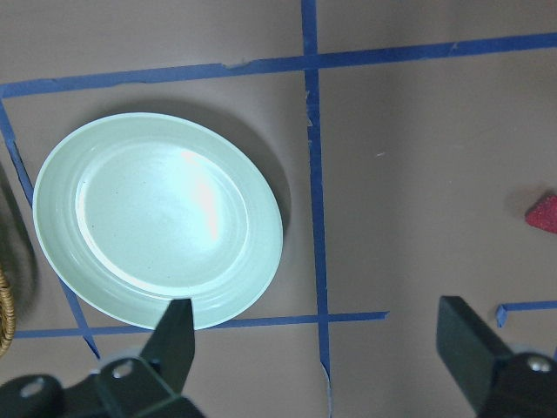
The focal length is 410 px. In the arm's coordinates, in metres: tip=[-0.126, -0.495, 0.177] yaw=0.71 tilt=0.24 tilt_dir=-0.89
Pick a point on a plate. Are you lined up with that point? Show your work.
Plate: pixel (153, 212)
Where the gripper would land: (305, 159)
Offset right in the image ~ -0.125 m
Offset up in the image ~ -0.041 m
Image right, in the arm's axes = (cos(yaw), sin(yaw)) = (cos(0.71), sin(0.71)) = (0.758, 0.652)
Image up, in the arm's axes = (-sin(yaw), cos(yaw)) = (-0.652, 0.758)
Move = offset right * image right + offset up * image up = -0.125 * (0.758, 0.652) + (-0.041) * (-0.652, 0.758) = (-0.068, -0.113) m
New position = tip + move = (-0.126, -0.495) + (-0.068, -0.113) = (-0.194, -0.608) m
Length of the move = sqrt((-0.068)**2 + (-0.113)**2) = 0.132 m
Lined up (within 0.02 m)? 0.132 >= 0.02, so no
